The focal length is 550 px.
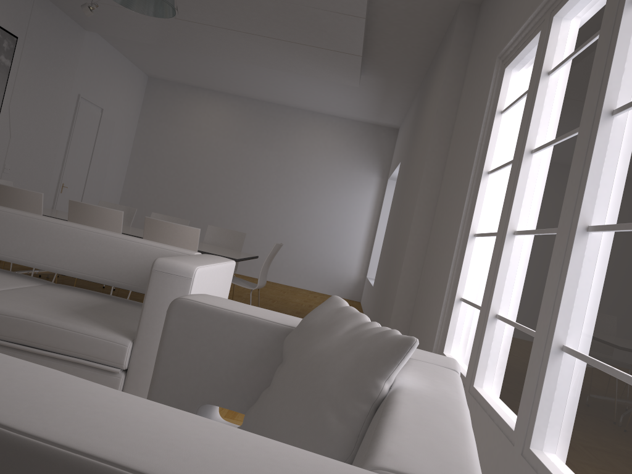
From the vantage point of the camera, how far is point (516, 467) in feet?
6.22

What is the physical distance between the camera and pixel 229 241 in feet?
21.3

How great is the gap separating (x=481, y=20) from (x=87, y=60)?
6.47 meters

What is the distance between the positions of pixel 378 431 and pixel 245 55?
7.46 metres

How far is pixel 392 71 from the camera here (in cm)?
749

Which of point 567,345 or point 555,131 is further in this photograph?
point 555,131

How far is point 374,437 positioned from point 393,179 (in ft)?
32.3

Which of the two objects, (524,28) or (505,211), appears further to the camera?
(524,28)

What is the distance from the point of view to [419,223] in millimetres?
5043

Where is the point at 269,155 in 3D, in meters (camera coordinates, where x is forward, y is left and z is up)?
(10.96, 0.93, 1.41)

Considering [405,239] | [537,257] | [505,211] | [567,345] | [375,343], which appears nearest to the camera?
[375,343]

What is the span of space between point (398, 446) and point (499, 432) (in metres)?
1.67

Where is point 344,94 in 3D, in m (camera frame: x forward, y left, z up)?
(9.19, -0.48, 2.20)

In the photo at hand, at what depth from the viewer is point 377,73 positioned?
7.69m

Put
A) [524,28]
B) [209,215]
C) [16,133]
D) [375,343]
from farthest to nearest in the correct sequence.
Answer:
[209,215], [16,133], [524,28], [375,343]

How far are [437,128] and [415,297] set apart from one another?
1574 mm

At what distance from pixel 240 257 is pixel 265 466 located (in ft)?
15.2

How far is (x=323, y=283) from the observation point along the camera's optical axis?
35.5ft

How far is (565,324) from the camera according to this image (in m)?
1.85

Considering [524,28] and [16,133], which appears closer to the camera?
[524,28]

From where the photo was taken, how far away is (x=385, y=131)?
1086cm

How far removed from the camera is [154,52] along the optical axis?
9192mm

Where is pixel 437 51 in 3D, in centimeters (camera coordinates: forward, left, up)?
(625, -139, 199)
